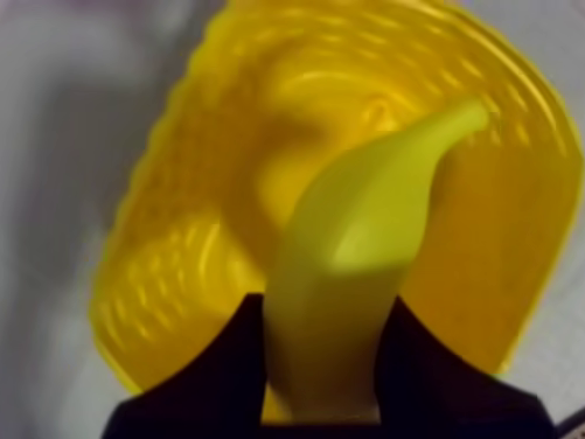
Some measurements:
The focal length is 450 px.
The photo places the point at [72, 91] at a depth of 29.7 cm.
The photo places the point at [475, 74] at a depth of 22.3 cm.
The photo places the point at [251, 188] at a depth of 28.7 cm.
